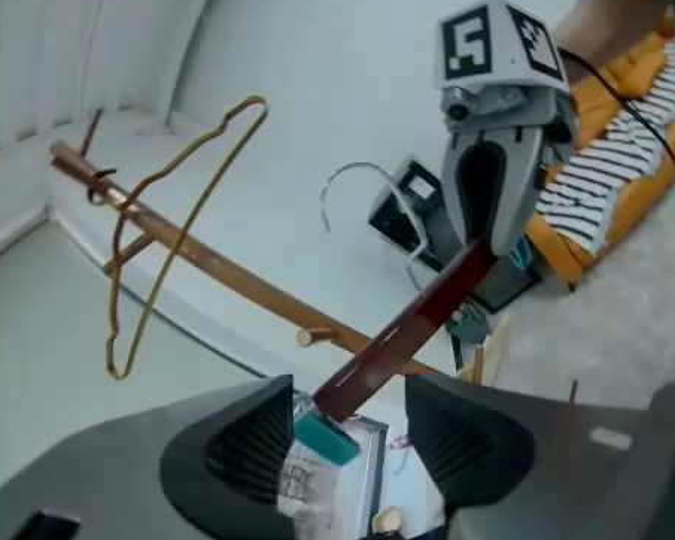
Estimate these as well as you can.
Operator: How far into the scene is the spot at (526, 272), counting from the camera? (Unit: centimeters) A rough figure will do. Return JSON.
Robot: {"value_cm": 108}
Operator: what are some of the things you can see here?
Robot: grippers, a wooden pole with pegs, a yellowish loop, a metal hook, a dark red bar, an orange couch, a striped cloth
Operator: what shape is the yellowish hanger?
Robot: a long, thin loop
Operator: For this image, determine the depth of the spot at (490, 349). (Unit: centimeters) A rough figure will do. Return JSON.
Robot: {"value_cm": 44}
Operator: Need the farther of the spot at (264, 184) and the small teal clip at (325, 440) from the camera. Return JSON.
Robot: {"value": "spot at (264, 184)"}
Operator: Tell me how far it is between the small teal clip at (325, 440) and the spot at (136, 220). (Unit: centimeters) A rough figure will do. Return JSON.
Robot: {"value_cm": 33}
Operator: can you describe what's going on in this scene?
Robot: two grippers are in a room with pale walls, and the far one, with black and white markers on it, is holding a dark red bar with a teal end. a wooden pole with pegs stretches across the view, with a yellowish loop hanging on it. there's also an orange couch with a striped cloth in the background.
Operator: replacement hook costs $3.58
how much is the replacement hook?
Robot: $3.58
